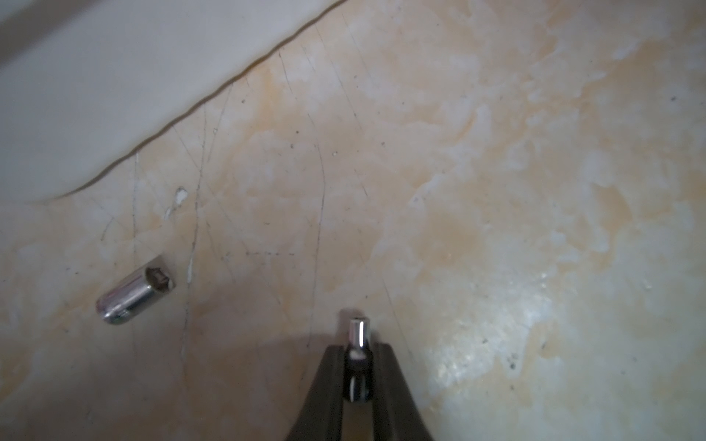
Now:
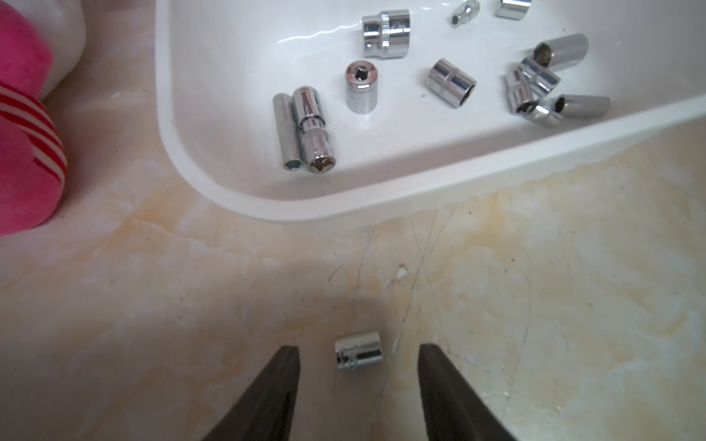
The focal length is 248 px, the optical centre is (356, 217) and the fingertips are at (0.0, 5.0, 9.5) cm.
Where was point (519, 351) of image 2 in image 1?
[319, 220]
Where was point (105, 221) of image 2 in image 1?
out of view
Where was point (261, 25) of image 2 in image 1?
out of view
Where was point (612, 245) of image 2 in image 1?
[396, 74]
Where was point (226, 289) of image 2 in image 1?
out of view
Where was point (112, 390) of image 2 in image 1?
out of view
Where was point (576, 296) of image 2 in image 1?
[367, 141]
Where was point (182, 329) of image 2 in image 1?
out of view
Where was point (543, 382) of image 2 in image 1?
[347, 239]
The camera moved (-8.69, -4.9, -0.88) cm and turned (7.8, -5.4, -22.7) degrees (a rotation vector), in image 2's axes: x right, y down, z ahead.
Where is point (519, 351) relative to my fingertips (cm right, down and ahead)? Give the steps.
Same point in image 1: (319, 220)
Lens distortion: small
Without the rotation = (319, 220) rotated by (-7.8, 5.4, 22.7) degrees = (337, 243)
Parallax in x = 337 - 519 = -182 px
Pixels from centre = 337 - 356 = -19 px
Depth = (focal length * move right - pixels from centre * move ahead) / parallax = (248 * (-8.69) - (-19) * (-0.88)) / (-182) = (-2155.12 - 16.72) / (-182) = -2171.84 / (-182) = 11.9 cm
Right of the camera ≈ 7.8 cm
Down from the camera ≈ 6.0 cm
From the fingertips = (right, down, depth) - fingertips = (7.8, 6.0, 11.9) - (0.0, 5.0, 9.5) = (7.8, 1.0, 2.4) cm
Between the fingers? no
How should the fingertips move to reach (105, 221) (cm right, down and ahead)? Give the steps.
Same point in image 1: out of view, so can't triangulate
Depth ≈ 14.3 cm
Right of the camera = (x - centre x) * depth / focal length = (105 - 356) * 14.3 / 248 = -14.5 cm
Down from the camera = (y - centre y) * depth / focal length = (221 - 217) * 14.3 / 248 = 0.2 cm
From the fingertips = (right, down, depth) - fingertips = (-14.5, 0.2, 14.3) - (0.0, 5.0, 9.5) = (-14.5, -4.8, 4.8) cm
Between the fingers? no
